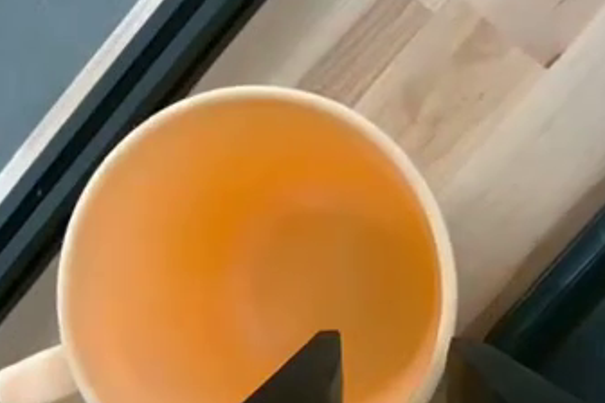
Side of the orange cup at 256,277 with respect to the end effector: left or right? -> Left.
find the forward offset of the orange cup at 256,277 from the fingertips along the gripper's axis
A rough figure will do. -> 80 mm ahead.
